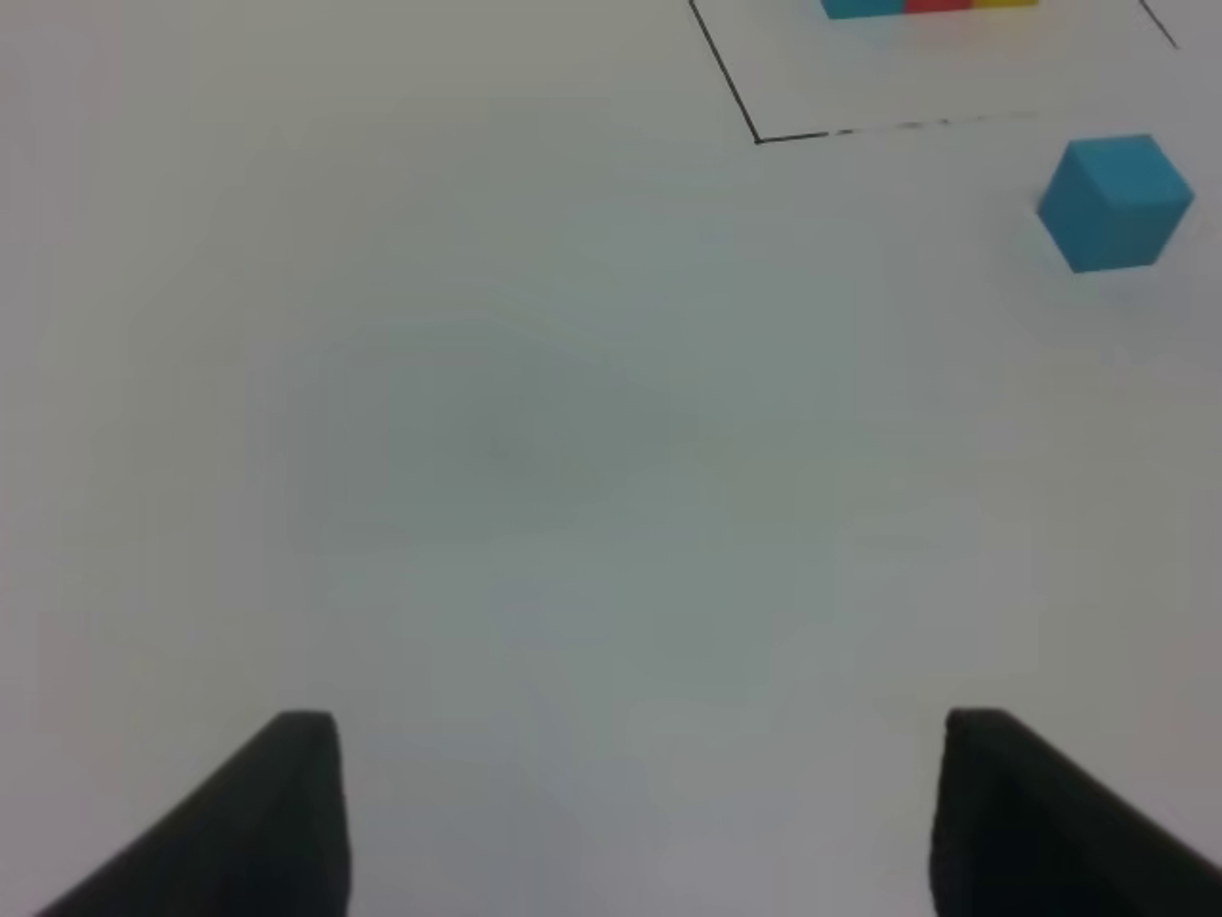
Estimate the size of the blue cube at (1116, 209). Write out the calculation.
True size ≈ 5.6 cm
Edges: (1110, 138), (1121, 268)
Size in the image = sqrt((1121 - 1110)^2 + (268 - 138)^2) = 130 px
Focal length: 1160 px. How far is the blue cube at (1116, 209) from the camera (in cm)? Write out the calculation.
Distance from the camera = focal length * true size / size in the image = 1160 * 5.6 / 130 = 50.0 cm
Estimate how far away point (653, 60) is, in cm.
58.3
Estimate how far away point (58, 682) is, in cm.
36.8
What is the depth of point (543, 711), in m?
0.375
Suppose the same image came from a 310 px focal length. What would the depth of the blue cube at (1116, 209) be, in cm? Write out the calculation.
Distance from the camera = focal length * true size / size in the image = 310 * 5.6 / 130 = 13.4 cm
